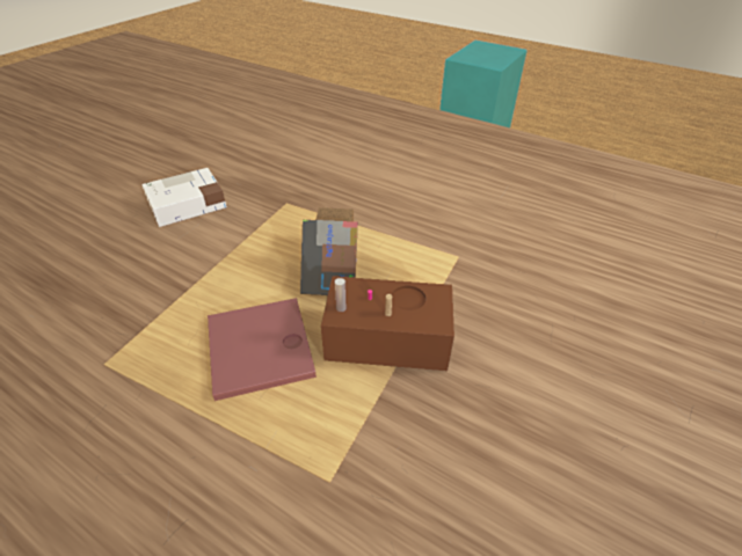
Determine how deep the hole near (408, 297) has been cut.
4 millimeters
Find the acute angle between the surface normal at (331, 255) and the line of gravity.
54°
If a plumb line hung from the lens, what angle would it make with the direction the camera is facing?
47°
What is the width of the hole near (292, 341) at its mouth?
21 millimeters
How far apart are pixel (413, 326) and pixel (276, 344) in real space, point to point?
146 millimeters
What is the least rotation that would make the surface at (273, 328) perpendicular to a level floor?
90°
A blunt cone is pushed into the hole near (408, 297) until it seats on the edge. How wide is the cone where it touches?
36 millimeters
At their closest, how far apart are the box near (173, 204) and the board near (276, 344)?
211 millimeters
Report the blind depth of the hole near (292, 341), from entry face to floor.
4 millimeters
